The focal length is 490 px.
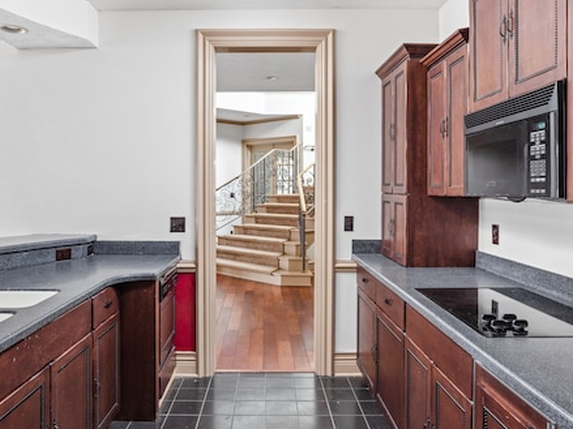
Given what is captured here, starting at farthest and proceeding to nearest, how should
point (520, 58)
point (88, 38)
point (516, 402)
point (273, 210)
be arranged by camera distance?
1. point (273, 210)
2. point (88, 38)
3. point (520, 58)
4. point (516, 402)

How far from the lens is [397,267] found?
9.67 ft

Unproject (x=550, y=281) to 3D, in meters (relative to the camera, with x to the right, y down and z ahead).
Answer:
(1.17, 0.29, 2.25)

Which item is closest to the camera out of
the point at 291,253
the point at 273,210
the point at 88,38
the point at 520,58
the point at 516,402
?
the point at 516,402

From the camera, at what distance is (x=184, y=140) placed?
3.43m

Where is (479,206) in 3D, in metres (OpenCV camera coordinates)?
(1.15, -0.05, 3.00)

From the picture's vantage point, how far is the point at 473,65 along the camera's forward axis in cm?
217

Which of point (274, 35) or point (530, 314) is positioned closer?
point (530, 314)

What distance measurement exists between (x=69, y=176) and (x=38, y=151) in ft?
0.92

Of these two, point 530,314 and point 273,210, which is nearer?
point 530,314

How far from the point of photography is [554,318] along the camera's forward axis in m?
1.83

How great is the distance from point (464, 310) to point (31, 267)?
2375 mm

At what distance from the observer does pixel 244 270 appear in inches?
285

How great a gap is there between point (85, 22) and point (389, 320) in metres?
2.69

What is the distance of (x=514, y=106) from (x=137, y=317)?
84.6 inches

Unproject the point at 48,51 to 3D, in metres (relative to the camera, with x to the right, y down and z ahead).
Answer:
(-1.67, -1.15, 3.36)

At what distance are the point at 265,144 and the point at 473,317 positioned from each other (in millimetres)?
9118

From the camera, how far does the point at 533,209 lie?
7.98 feet

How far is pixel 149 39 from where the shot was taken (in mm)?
3393

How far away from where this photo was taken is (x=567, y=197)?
1.57 m

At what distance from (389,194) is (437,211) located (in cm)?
42

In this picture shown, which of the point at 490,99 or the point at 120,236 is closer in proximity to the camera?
the point at 490,99

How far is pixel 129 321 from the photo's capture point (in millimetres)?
2756
